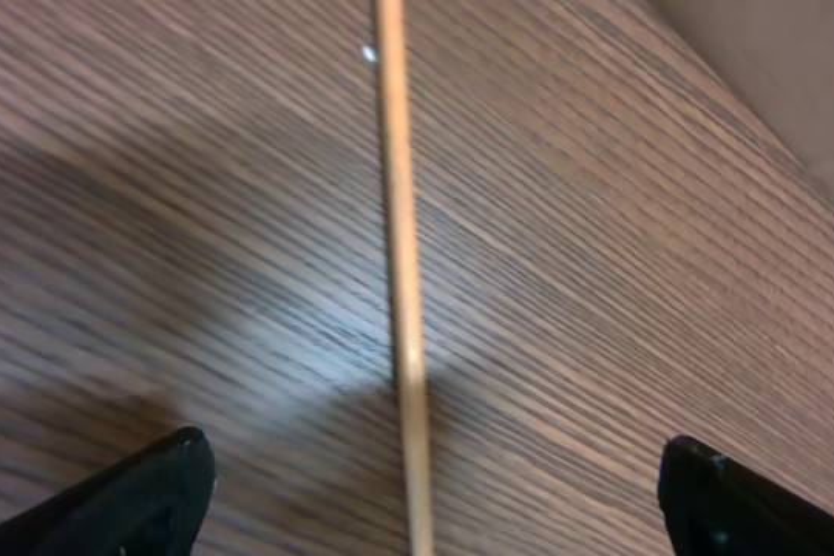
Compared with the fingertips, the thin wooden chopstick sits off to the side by one centimetre left.
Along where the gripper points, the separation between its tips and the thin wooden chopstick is six centimetres.
